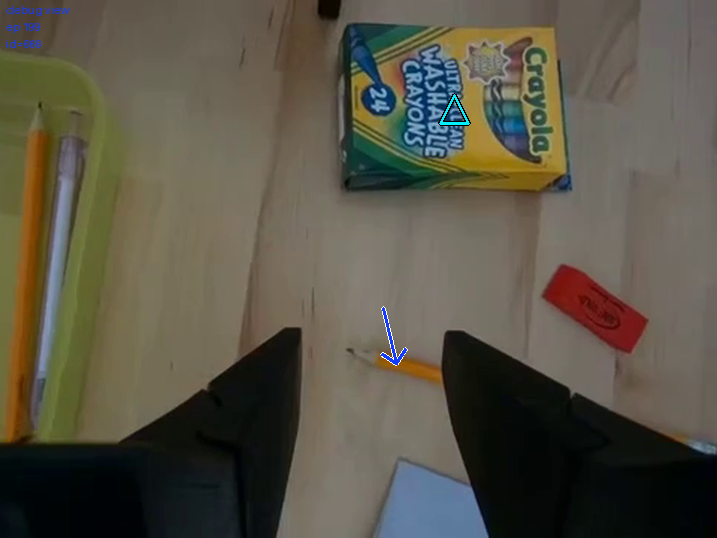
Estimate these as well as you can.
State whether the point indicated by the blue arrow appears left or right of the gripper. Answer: right
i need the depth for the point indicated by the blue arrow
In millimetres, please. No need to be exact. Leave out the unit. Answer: 224
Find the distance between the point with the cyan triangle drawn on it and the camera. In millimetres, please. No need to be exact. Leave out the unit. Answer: 222
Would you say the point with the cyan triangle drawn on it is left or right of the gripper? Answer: right
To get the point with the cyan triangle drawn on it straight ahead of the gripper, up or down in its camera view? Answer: up
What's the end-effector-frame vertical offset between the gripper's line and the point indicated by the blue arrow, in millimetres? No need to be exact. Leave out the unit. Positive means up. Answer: -60
